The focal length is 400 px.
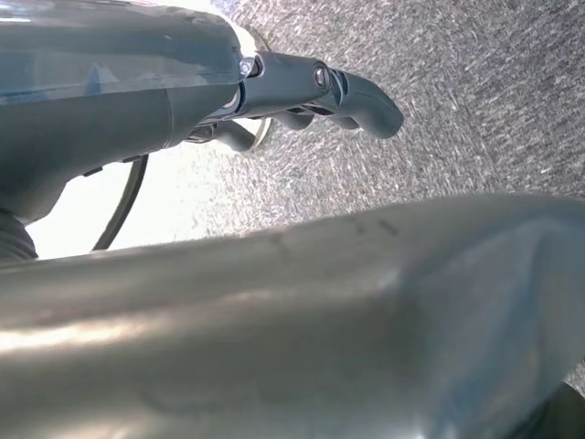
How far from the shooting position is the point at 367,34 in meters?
0.762

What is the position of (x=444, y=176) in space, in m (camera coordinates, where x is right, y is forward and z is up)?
(0.260, 0.667, 0.074)

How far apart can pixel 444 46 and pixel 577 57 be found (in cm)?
19.8

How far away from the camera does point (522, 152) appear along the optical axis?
57.0 centimetres

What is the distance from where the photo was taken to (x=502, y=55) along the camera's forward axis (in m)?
0.580

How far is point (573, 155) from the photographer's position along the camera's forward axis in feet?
1.711

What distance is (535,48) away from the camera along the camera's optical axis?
1.792ft

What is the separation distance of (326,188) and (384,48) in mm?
307

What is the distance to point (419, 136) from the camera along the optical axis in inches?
27.47

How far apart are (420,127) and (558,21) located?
0.240 meters

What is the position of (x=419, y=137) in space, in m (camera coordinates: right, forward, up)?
(0.225, 0.698, 0.145)

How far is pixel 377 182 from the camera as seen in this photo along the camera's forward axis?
77.7 centimetres

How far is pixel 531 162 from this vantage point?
56.2 centimetres

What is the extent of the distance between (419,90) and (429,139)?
9.0cm

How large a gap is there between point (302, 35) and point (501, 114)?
19.80 inches

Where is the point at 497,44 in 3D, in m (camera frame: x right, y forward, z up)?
(0.308, 0.583, 0.263)

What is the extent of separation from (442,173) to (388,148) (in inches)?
4.87

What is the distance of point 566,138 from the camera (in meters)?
0.526
